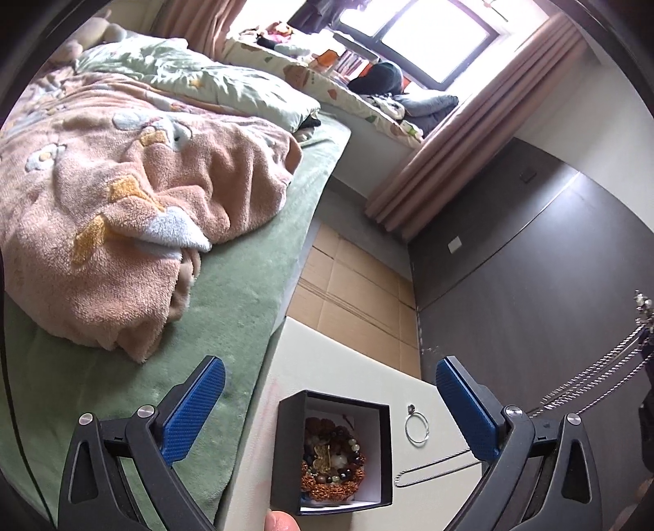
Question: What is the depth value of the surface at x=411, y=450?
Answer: Roughly 28.3 cm from the viewpoint.

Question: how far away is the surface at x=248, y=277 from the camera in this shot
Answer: About 30.9 cm from the camera.

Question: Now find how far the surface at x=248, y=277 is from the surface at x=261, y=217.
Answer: They're about 11.0 cm apart.

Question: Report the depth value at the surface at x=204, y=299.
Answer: I'd estimate 25.6 cm.

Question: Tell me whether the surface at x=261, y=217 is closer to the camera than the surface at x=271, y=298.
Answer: No.

